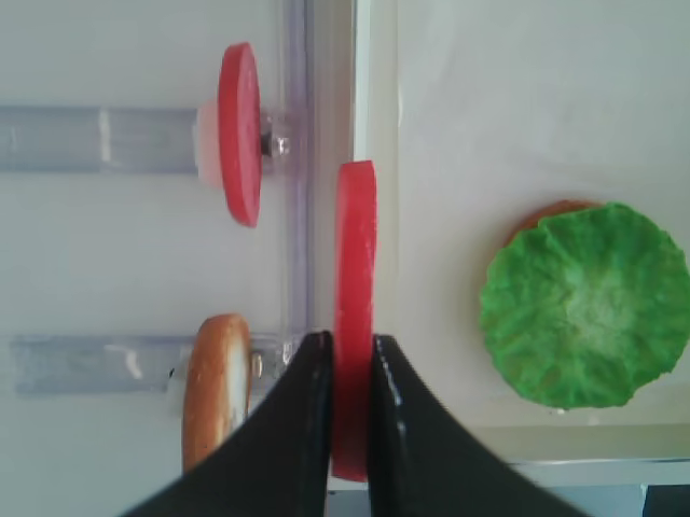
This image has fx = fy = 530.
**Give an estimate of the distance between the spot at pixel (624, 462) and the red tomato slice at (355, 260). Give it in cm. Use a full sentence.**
The spot at pixel (624, 462) and the red tomato slice at (355, 260) are 29.4 centimeters apart.

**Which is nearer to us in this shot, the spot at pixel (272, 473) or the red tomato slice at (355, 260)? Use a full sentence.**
Looking at the spot at pixel (272, 473) and the red tomato slice at (355, 260), what sits nearer the lens is the spot at pixel (272, 473).

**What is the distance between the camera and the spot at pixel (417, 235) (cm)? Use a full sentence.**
Measured from the camera, the spot at pixel (417, 235) is 29.7 centimeters away.

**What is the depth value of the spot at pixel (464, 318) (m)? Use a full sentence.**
From the lens, the spot at pixel (464, 318) is about 0.310 meters away.

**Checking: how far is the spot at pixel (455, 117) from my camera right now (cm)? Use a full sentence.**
The spot at pixel (455, 117) sits 28.4 centimeters from the camera.

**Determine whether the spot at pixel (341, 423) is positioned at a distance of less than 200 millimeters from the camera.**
Yes

